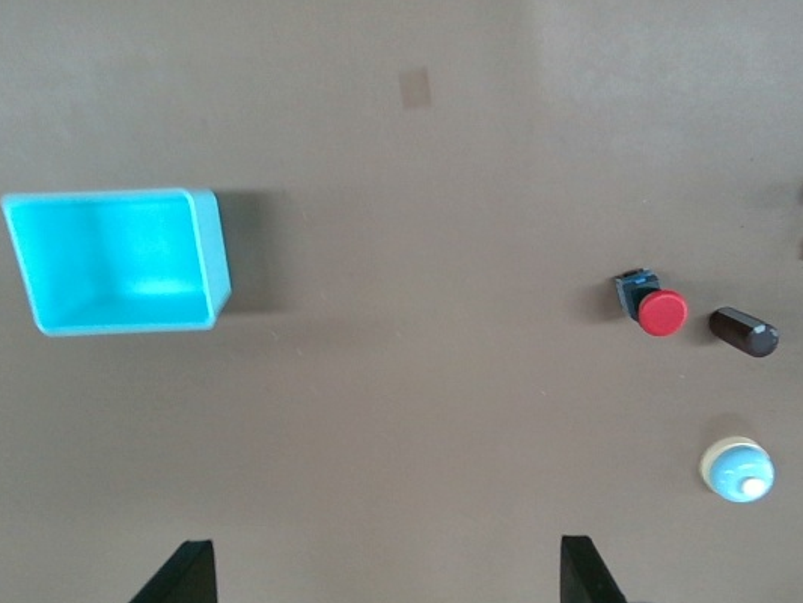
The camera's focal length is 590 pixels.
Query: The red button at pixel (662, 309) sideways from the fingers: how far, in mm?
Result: Roughly 194 mm to the right for the red button at pixel (662, 309).
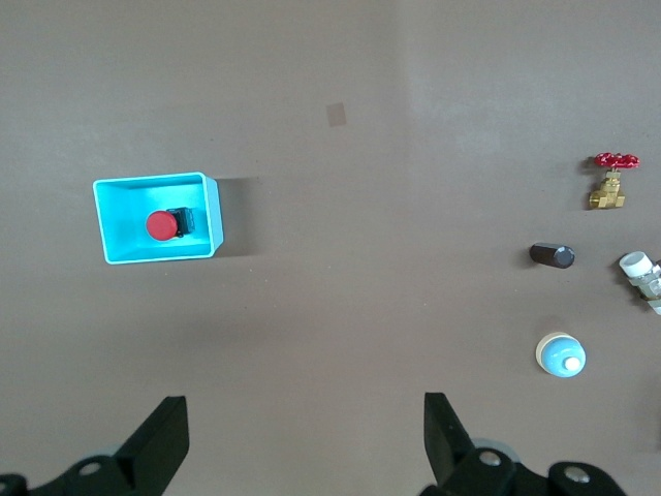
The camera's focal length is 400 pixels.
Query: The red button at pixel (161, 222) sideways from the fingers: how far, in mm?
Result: Roughly 205 mm to the left for the red button at pixel (161, 222).
